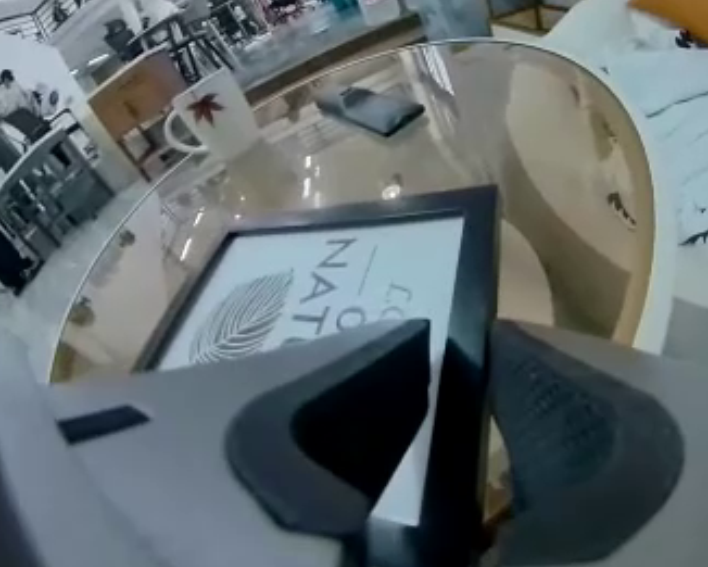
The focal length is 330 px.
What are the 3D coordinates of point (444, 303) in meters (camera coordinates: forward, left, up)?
(0.129, -0.034, -0.009)

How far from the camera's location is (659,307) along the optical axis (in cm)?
8.7

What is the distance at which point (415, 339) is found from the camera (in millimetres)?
101

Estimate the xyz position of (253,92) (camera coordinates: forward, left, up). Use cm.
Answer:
(202.9, 75.7, 120.9)

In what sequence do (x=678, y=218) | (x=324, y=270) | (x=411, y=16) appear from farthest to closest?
(x=411, y=16)
(x=678, y=218)
(x=324, y=270)

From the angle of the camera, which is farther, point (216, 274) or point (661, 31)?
point (661, 31)

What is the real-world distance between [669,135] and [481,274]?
580mm

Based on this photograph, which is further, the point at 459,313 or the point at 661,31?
the point at 661,31

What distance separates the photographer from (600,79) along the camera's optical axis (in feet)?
0.505

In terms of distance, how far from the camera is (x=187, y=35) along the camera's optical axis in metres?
2.169

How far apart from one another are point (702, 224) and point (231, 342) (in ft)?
1.674

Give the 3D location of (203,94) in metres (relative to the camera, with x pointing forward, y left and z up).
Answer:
(0.325, 0.177, 0.187)

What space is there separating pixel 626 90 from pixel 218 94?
0.707 meters

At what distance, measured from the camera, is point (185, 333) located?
0.659 ft

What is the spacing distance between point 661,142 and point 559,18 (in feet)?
3.606

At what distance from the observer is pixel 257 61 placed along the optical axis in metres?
2.610

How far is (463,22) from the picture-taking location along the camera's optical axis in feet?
3.557

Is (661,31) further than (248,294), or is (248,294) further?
(661,31)

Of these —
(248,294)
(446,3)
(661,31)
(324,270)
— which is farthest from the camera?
(446,3)

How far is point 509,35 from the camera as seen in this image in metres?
0.955

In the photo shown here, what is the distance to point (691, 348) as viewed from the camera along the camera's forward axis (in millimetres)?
265

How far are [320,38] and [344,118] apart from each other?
2535mm

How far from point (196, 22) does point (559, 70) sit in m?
3.064
